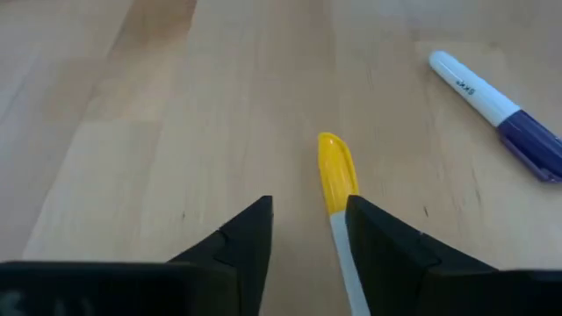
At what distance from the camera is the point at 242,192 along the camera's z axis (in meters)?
0.128

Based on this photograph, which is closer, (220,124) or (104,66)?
(220,124)

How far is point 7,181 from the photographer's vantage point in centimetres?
13.7

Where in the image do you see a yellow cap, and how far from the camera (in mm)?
[336, 171], 121 mm

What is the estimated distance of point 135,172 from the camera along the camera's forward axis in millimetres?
135

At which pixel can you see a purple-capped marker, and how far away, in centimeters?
(500,114), 13.3 centimeters

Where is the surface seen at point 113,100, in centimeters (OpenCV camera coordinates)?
(-9.5, -3.4, 15.8)

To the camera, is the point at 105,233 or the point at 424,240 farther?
the point at 105,233

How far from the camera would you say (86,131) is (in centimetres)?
14.9

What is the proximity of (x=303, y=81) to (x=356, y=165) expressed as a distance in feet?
0.189

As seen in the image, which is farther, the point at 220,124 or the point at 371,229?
the point at 220,124

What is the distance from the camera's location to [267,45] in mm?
172

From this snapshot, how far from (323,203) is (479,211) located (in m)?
0.065

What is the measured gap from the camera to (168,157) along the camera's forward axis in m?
0.138

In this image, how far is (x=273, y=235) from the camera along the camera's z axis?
0.118 metres

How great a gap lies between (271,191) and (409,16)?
145 millimetres

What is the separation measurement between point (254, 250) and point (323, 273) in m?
0.046

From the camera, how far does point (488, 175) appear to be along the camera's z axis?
0.411 feet

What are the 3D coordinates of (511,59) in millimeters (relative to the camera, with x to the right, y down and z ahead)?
(127, -57, 157)
